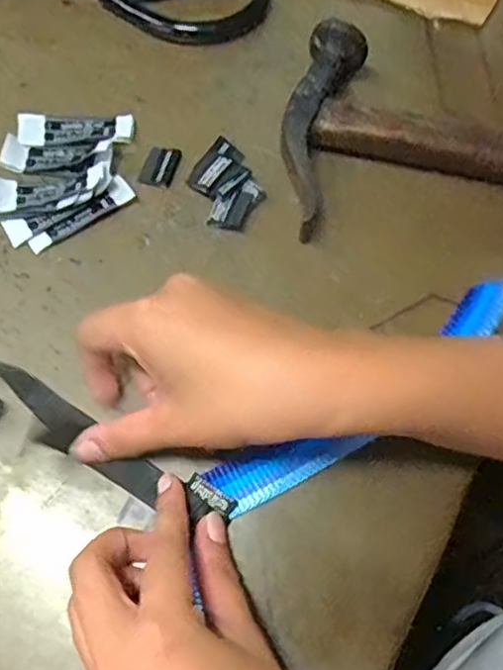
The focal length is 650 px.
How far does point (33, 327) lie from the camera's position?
0.328 metres

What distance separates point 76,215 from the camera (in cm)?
35.1

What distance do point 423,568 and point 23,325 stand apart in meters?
0.227

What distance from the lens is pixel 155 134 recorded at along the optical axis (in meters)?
0.376

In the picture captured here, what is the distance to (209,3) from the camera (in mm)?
415

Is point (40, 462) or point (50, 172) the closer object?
point (40, 462)

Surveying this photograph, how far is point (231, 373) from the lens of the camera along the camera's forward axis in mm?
254

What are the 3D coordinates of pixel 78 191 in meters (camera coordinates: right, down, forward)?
(-0.091, -0.075, 0.347)

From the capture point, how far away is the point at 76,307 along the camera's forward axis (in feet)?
1.089

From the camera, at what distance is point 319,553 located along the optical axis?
28.9 cm

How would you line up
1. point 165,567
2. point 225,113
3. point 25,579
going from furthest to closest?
point 225,113 > point 25,579 > point 165,567

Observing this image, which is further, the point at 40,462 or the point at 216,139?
the point at 216,139

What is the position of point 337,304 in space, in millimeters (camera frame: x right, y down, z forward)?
(43, -15, 336)

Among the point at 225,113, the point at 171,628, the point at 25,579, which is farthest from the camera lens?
the point at 225,113

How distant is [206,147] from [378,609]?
256mm

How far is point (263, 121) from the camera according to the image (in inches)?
15.13

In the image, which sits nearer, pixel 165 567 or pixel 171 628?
pixel 171 628

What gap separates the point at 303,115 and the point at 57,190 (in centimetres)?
13.6

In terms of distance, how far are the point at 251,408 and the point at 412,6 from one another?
29.6 centimetres

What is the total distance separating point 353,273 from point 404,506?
120 millimetres

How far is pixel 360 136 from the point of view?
0.361 m

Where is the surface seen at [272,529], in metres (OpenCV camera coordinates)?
(0.010, 0.090, 0.295)

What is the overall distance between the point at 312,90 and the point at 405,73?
75 mm
